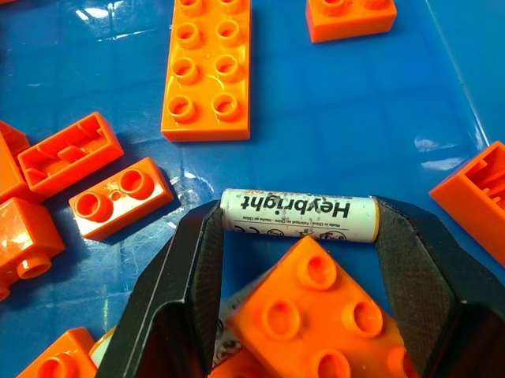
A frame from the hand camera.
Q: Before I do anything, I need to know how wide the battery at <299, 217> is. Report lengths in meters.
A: 0.014
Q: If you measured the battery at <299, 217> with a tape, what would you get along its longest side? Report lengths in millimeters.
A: 48
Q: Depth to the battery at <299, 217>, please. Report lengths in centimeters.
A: 9.8
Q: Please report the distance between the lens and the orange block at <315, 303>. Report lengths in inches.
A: 3.3
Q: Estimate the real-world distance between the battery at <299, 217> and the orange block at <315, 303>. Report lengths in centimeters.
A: 2.6
